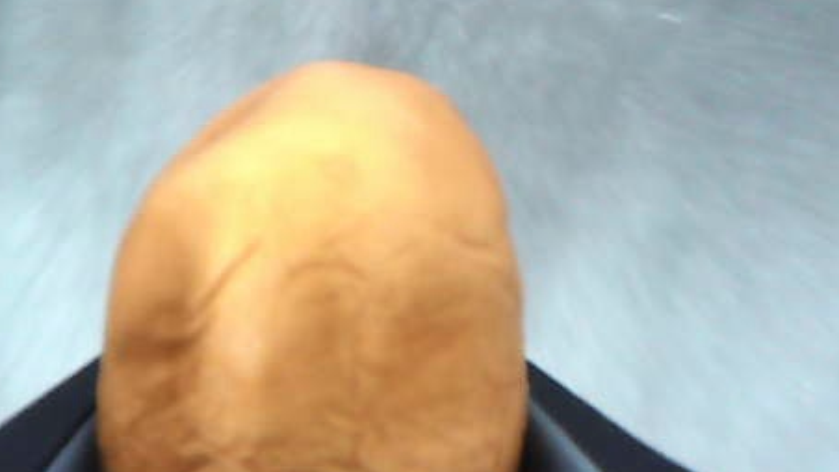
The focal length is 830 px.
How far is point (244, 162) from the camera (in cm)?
9.0
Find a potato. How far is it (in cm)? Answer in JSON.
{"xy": [316, 389], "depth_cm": 8.3}
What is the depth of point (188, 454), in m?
0.08
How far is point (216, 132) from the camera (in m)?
0.10
